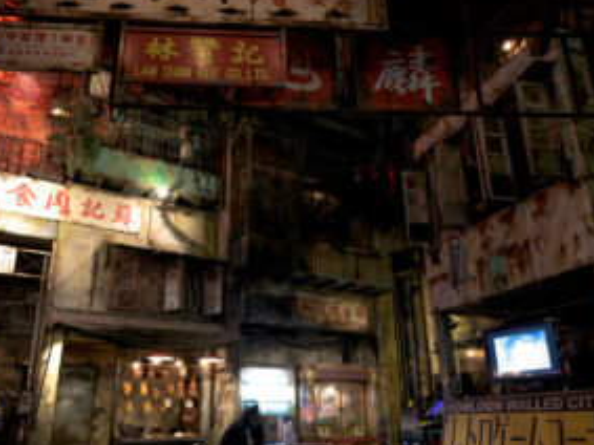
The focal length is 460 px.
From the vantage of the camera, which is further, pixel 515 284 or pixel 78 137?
pixel 78 137

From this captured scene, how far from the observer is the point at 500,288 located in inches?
334

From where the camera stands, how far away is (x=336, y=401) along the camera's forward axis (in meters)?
13.6

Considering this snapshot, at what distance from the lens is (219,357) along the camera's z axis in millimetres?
11617

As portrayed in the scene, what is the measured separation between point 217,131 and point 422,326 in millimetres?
9042

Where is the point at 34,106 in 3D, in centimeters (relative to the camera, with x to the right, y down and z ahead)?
(-672, -291, 1147)

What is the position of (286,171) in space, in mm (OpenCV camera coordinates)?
(-391, -1472, 13905)

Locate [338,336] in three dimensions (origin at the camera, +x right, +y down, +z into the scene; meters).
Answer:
(1.29, 3.79, 14.83)

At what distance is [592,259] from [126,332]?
9.21 metres

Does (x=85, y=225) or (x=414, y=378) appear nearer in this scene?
(x=85, y=225)

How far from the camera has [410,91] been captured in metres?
5.54

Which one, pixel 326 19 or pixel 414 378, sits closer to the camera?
pixel 326 19

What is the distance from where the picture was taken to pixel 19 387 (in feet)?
34.8

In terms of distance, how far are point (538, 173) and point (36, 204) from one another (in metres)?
10.3

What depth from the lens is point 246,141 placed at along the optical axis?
13241mm

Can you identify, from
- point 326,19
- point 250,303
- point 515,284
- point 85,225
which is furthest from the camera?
point 250,303

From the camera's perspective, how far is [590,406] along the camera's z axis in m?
5.87

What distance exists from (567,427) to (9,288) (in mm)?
12165

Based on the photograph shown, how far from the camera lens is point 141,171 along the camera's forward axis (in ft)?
39.8

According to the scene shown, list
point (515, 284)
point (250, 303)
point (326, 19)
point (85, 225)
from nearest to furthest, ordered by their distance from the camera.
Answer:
point (326, 19), point (515, 284), point (85, 225), point (250, 303)

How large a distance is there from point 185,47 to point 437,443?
976 centimetres

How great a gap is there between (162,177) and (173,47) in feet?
26.0

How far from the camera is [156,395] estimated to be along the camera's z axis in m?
11.8
